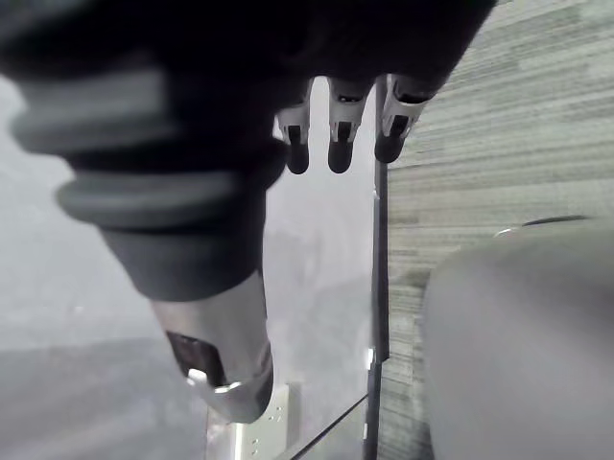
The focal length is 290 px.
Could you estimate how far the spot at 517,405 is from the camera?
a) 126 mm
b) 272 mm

a) 126 mm

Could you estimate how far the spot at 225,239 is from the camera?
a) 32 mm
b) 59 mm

b) 59 mm

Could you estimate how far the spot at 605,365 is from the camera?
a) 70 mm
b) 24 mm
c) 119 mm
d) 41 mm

c) 119 mm

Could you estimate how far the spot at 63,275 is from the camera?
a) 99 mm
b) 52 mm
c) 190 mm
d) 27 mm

c) 190 mm

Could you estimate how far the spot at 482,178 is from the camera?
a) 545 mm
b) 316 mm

a) 545 mm

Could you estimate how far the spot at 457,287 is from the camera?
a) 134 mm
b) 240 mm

a) 134 mm

